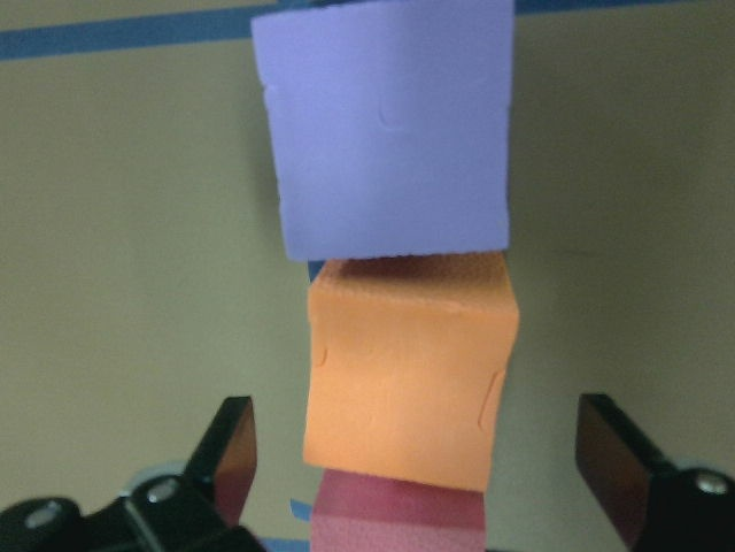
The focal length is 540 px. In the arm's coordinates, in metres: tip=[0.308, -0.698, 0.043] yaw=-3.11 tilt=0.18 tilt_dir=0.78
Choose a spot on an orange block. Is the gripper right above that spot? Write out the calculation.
Orange block: pixel (409, 369)
Spot straight below the gripper: (415, 403)
Error right in the picture ≈ -0.003 m
Error up in the picture ≈ 0.011 m
Picture right, in the arm's axes = (cos(yaw), sin(yaw)) = (cos(-3.11), sin(-3.11)) = (-1.000, -0.032)
Picture up, in the arm's axes = (-sin(yaw), cos(yaw)) = (0.032, -1.000)
Move = error right * picture right + error up * picture up = -0.003 * (-1.000, -0.032) + 0.011 * (0.032, -1.000) = (0.003, -0.011) m
New position = tip + move = (0.308, -0.698) + (0.003, -0.011) = (0.311, -0.709) m
Distance to move = sqrt(0.003^2 + (-0.011)^2) = 0.011 m
Lined up (within 0.02 m)? 0.011 < 0.02, so yes
